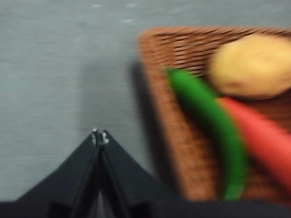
Must the jaws be moved left so they line up with the orange-red carrot @ (276, 146)?
A: No
B: Yes
Answer: A
Find the depth of the green vegetable @ (212, 125).
A: 135 mm
B: 266 mm
C: 35 mm
D: 69 mm
Answer: B
I need the approach-axis distance from the fingertips to the yellow-brown potato @ (258, 66).
A: 48 mm
B: 175 mm
C: 91 mm
Answer: B
how much to nudge the hand left or right for the green vegetable @ (212, 125)
A: 94 mm to the left
B: 94 mm to the right
Answer: B
